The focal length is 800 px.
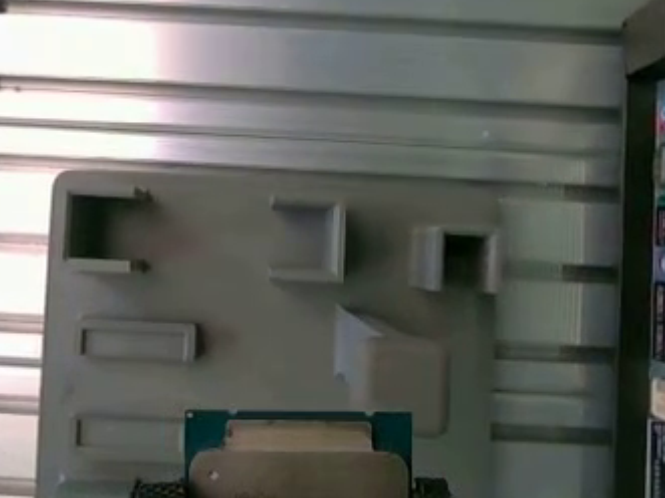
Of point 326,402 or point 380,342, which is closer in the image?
point 380,342

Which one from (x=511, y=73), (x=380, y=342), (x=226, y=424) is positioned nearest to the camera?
(x=226, y=424)

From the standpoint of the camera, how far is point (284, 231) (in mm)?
389

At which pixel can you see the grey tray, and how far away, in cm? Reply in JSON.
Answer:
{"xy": [232, 284], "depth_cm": 38.6}

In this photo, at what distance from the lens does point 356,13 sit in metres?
0.398

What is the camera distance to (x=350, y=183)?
39.8 centimetres

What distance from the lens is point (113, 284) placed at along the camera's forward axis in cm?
38.1

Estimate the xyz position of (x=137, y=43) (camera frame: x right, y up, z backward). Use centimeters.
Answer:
(-9.8, 10.3, -38.8)

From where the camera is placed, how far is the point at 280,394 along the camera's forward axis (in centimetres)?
38.9

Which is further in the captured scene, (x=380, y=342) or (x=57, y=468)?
(x=57, y=468)

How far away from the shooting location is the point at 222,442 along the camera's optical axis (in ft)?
0.545

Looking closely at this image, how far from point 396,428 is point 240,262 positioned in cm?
22.2

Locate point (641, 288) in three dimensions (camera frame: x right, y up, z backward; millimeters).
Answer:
(145, -18, -393)

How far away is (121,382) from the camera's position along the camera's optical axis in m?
0.380

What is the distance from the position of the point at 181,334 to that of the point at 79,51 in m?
0.151

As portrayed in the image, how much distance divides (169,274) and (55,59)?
4.85 inches

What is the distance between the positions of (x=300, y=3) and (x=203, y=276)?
0.475 feet

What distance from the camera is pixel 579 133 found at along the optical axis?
40.9 centimetres
